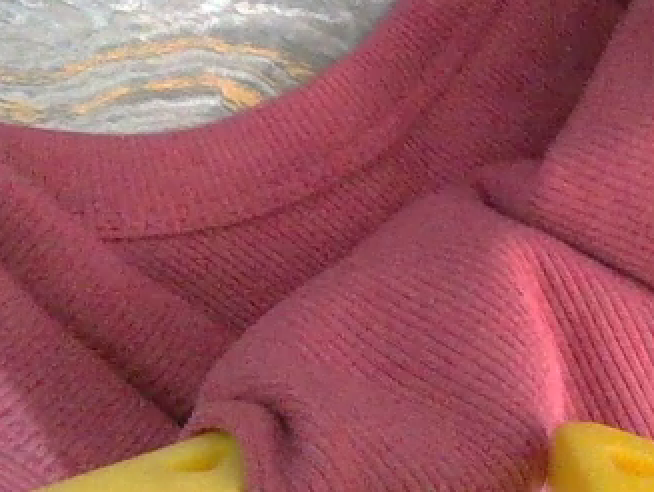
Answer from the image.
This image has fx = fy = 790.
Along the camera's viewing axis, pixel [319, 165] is 145mm out.
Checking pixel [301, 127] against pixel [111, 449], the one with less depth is pixel [111, 449].
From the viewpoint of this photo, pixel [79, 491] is 78mm away.
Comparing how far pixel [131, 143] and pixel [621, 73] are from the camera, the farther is pixel [131, 143].
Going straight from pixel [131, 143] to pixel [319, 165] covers 33mm.
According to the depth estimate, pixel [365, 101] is 149mm from the camera.
